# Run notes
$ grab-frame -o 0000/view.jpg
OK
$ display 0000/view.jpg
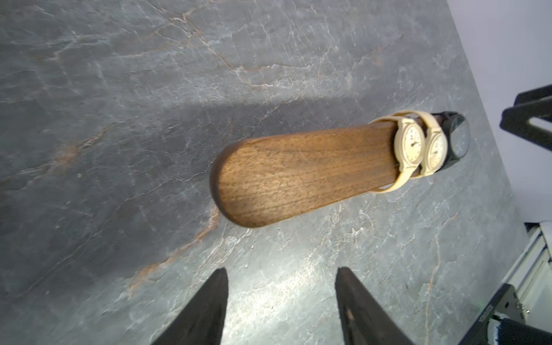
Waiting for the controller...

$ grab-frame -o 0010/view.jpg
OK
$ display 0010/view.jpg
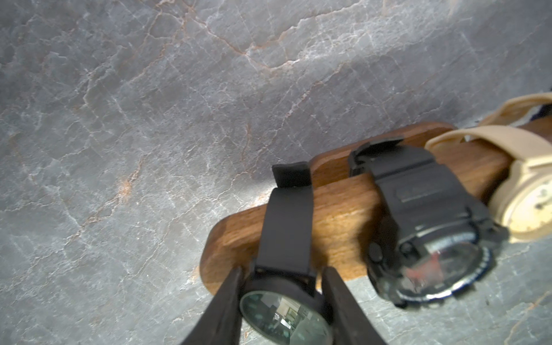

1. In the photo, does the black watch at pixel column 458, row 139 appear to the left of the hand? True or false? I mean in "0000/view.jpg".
False.
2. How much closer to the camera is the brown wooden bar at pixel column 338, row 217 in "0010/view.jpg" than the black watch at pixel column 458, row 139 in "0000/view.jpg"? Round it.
10 cm.
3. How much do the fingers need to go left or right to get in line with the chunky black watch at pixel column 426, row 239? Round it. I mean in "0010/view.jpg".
Right: 5 cm.
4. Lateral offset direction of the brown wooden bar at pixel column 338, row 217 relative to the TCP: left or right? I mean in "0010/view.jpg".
Right.
